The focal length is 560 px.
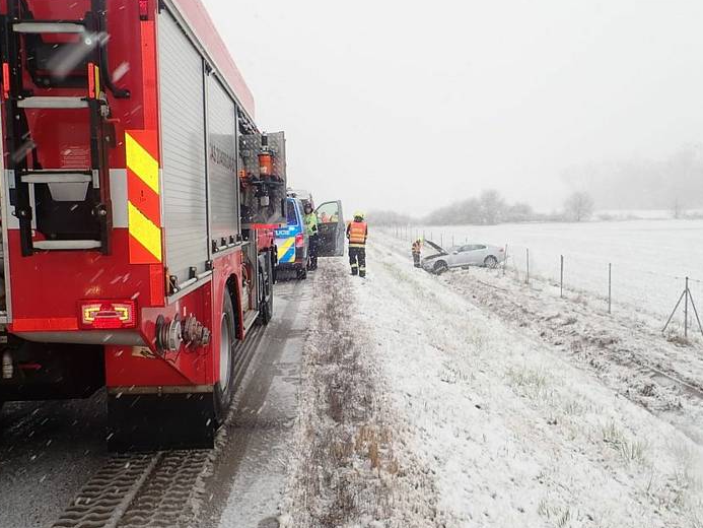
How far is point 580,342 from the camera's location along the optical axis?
11054 millimetres

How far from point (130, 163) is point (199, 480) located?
2329mm

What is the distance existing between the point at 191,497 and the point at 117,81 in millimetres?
2695

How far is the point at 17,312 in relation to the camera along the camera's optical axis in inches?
123

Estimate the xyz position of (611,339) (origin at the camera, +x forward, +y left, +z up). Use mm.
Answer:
(10726, -5024, -1461)

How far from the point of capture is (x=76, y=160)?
9.91ft

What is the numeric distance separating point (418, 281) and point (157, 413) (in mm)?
13698

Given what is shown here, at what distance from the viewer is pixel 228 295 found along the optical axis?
562 centimetres

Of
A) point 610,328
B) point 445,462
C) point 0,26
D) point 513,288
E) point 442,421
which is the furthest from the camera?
point 513,288

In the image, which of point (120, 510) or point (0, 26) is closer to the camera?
point (0, 26)

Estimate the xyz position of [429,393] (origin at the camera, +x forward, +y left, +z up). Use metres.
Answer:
(6.20, -0.87, -1.44)

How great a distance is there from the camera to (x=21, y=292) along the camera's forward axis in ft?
10.2

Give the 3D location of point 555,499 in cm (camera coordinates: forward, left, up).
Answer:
(428, -157, -180)

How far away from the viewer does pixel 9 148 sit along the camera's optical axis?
9.48ft

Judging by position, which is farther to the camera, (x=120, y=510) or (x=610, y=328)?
(x=610, y=328)

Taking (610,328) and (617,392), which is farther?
(610,328)

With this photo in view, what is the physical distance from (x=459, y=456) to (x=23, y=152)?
3.86 meters

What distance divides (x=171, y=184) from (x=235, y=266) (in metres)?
2.66

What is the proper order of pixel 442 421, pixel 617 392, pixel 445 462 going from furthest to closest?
1. pixel 617 392
2. pixel 442 421
3. pixel 445 462

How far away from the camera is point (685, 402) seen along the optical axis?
25.6 ft

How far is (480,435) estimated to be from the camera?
5311 millimetres

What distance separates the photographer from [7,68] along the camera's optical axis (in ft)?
9.34

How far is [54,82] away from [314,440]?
10.8 feet
